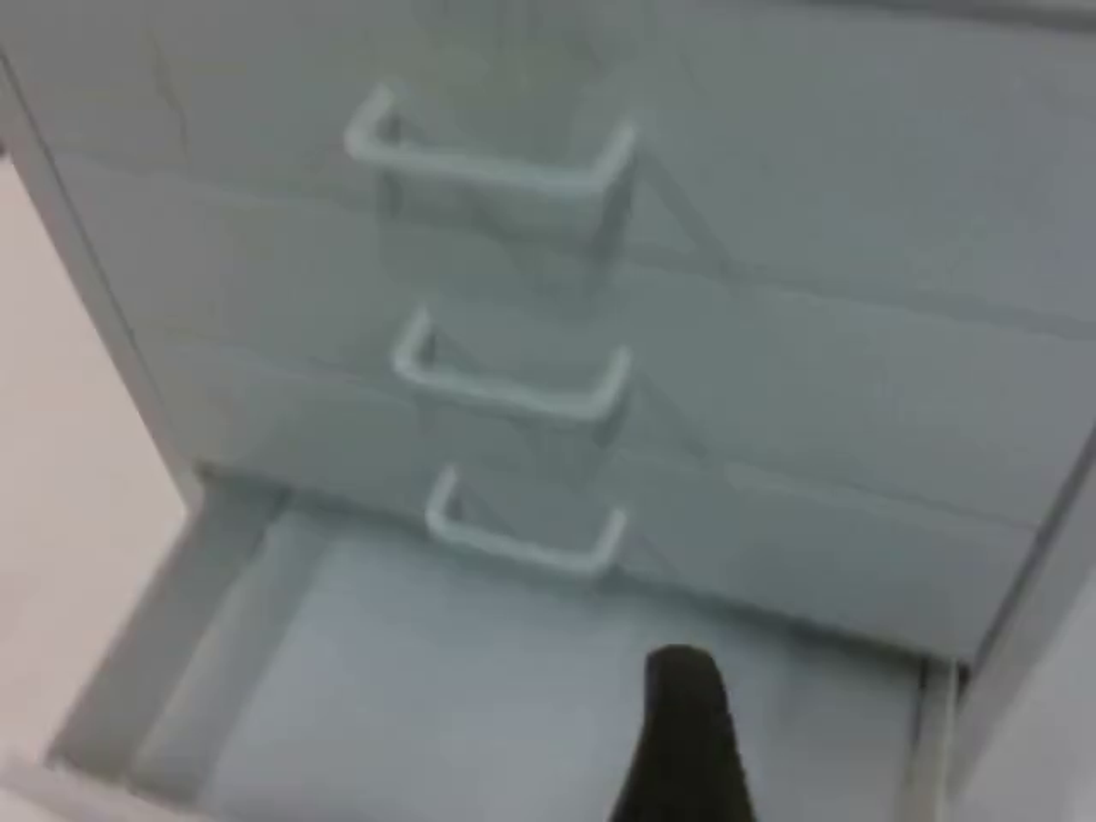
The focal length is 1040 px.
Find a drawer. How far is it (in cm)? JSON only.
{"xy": [846, 393], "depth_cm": 29.0}
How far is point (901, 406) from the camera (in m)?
0.287
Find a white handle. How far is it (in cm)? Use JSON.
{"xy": [595, 564], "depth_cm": 36.0}
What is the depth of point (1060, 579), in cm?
31.4
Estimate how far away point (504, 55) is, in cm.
24.9
